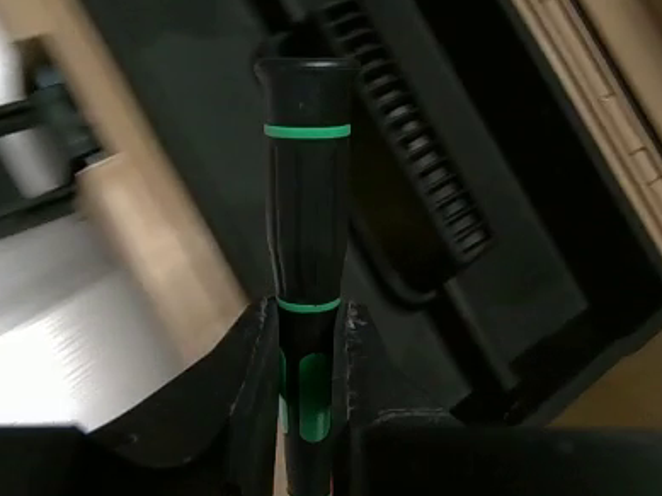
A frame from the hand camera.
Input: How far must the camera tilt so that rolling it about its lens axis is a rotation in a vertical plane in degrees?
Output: 62
